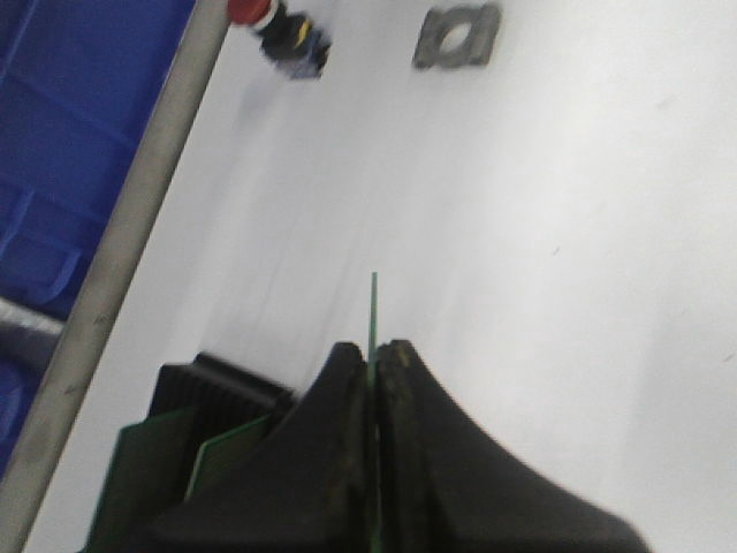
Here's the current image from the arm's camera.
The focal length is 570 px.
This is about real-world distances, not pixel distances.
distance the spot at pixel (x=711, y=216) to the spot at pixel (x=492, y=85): 14.8 cm
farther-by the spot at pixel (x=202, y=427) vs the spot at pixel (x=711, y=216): 7.1 cm
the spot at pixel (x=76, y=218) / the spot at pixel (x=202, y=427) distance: 20.3 cm
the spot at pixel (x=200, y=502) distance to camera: 6.1 cm
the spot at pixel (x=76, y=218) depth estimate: 43.8 cm
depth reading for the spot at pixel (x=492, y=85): 35.7 cm
